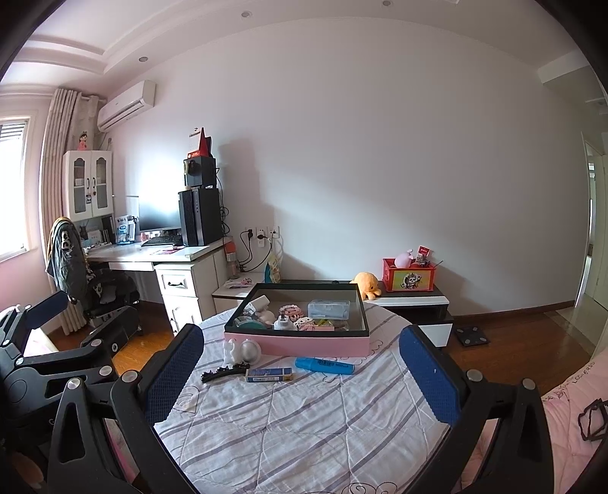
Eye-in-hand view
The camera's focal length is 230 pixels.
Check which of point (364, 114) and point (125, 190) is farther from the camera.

Point (125, 190).

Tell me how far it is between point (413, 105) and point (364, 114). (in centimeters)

Around 38 cm.

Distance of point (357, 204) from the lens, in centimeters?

Around 149 cm.

